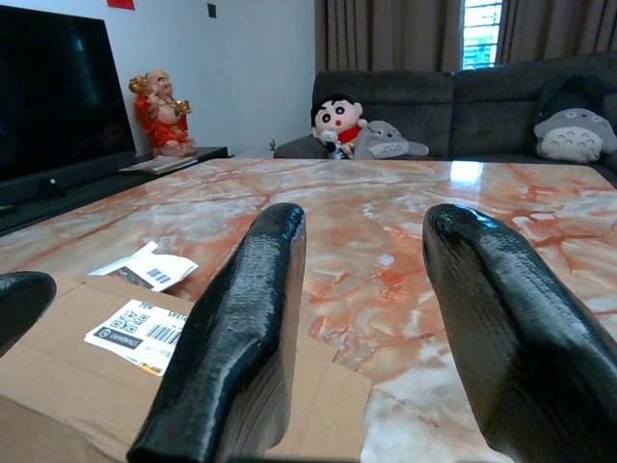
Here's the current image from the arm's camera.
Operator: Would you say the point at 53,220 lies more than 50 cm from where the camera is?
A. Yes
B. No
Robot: A. Yes
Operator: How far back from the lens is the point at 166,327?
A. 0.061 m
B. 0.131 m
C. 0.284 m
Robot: C. 0.284 m
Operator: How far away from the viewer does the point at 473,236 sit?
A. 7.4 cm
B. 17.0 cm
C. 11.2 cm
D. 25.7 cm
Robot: A. 7.4 cm
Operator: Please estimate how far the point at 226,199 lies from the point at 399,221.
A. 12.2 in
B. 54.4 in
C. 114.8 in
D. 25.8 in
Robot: A. 12.2 in
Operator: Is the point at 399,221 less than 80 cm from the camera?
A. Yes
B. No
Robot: A. Yes
